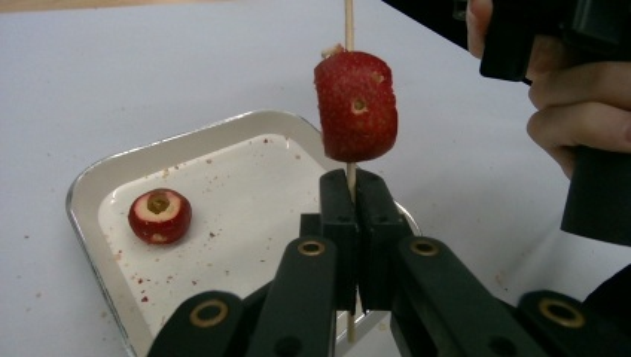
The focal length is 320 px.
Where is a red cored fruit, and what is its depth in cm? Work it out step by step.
Position in the image: (161, 211)
Opposite edges: (159, 189), (159, 243)
Size in pixels = 243 - 189 = 54 px
True size ≈ 2.7 cm
Distance = focal length * true size / size in pixels = 320 * 2.7 / 54 = 16.0 cm
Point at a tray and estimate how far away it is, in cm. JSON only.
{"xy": [246, 165], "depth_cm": 21.6}
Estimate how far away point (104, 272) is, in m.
0.142
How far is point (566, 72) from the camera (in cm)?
11.4
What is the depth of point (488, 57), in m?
0.126
